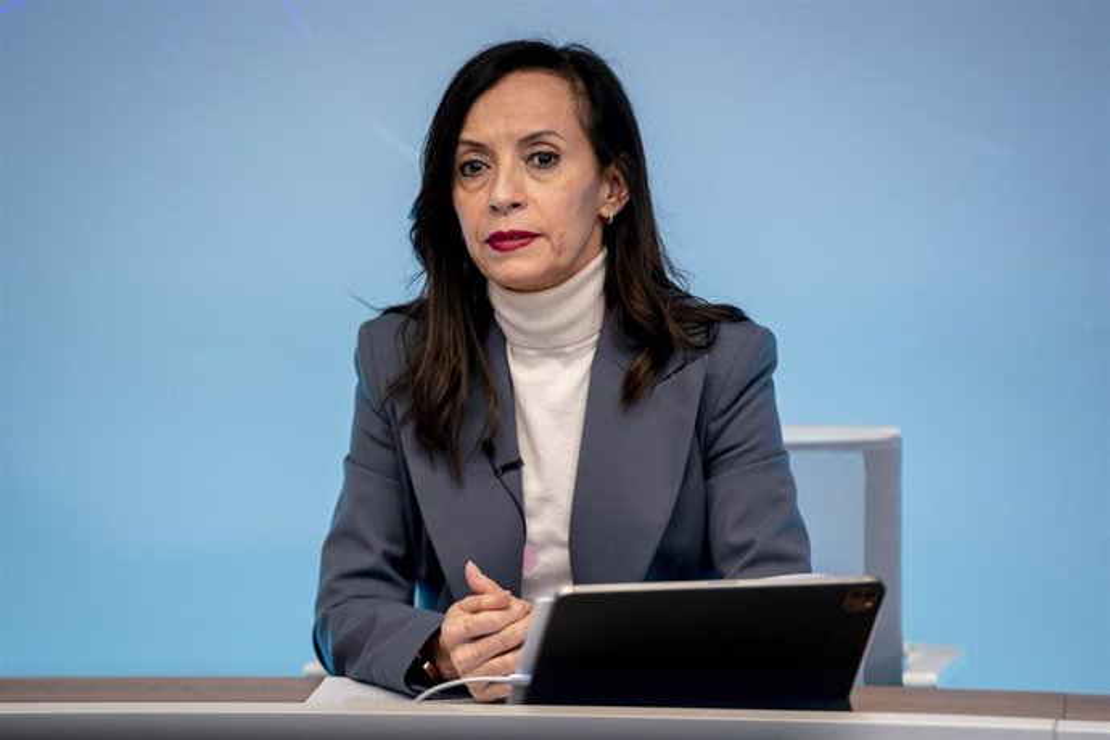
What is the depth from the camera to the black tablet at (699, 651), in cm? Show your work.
Edges: (528, 637), (868, 644)
Actual size parallel to the image plane: about 27.3 cm
Apparent size = sqrt((868 - 528)^2 + (644 - 637)^2) = 340 px
Focal length: about 6660 px
Depth = focal length * actual size / apparent size = 6660 * 27.3 / 340 = 534.8 cm
